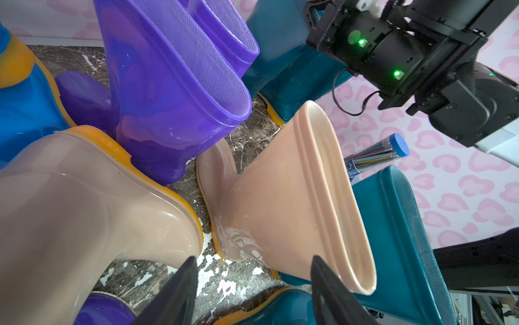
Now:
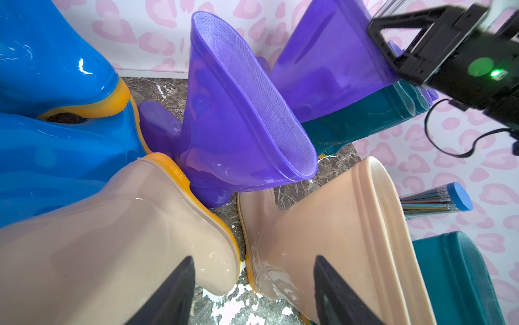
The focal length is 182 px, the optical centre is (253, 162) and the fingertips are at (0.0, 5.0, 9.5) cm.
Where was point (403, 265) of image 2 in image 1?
[341, 197]
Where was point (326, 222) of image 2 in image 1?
[274, 171]
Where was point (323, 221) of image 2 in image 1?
[272, 171]
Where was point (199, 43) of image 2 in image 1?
out of view
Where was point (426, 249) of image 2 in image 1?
[367, 184]
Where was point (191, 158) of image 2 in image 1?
[126, 126]
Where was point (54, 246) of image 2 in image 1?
out of view
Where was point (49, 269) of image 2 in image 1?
out of view
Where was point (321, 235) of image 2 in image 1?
[270, 185]
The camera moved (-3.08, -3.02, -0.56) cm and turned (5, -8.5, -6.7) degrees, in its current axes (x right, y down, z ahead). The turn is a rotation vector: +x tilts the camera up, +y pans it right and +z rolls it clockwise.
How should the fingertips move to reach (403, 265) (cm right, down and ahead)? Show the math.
Same point in image 1: (341, 197)
Lens distortion: small, but non-square pixels can throw off triangulation
Depth ≈ 16.7 cm
Right of the camera ≈ 13.8 cm
Down from the camera ≈ 8.9 cm
Offset = (right, down, depth) - fingertips = (13.8, 8.9, 16.7) - (0.0, 5.0, 9.5) = (13.8, 3.9, 7.2) cm
Between the fingers? no
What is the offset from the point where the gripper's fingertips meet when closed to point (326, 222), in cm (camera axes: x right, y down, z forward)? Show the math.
Same point in image 1: (274, 171)
Lens distortion: small, but non-square pixels can throw off triangulation
Depth ≈ 20.3 cm
Right of the camera ≈ 8.2 cm
Down from the camera ≈ 6.3 cm
Offset = (right, down, depth) - fingertips = (8.2, 6.3, 20.3) - (0.0, 5.0, 9.5) = (8.2, 1.3, 10.8) cm
Between the fingers? no
